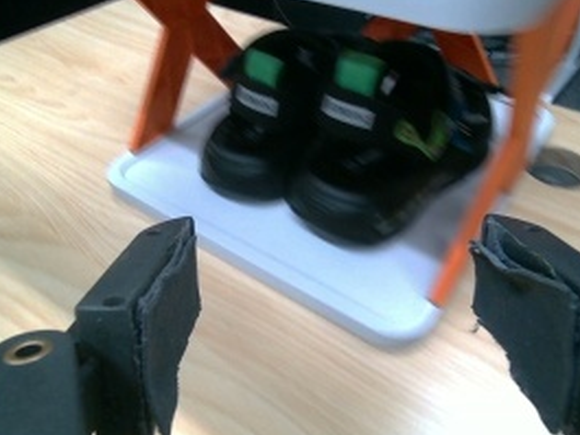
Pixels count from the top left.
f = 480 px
What's the distance between the point at (351, 112) and the point at (132, 208) (centimetres)? Digits only. 16.6
What's the distance between the point at (296, 202) and the orange legs @ (171, 44) (centimetres)? Digits only. 15.0
What's the distance between the point at (117, 274) and the point at (268, 234) (centimetres)? Digits only. 21.4
What's the distance between the point at (191, 156) and the point at (456, 285) (centimetres)? Digits only. 20.3
Let me know the depth of the point at (191, 156). Give it in centimetres. Digits only. 34.9
How far does the camera sit from the orange legs @ (171, 44) (centimetres)? Digits only. 33.1
Depth estimate for the point at (456, 285), please. Give it in centimetres. Digits only. 26.8
What's the depth of the point at (117, 274) in this frame (centimetres)? Digits only. 7.6
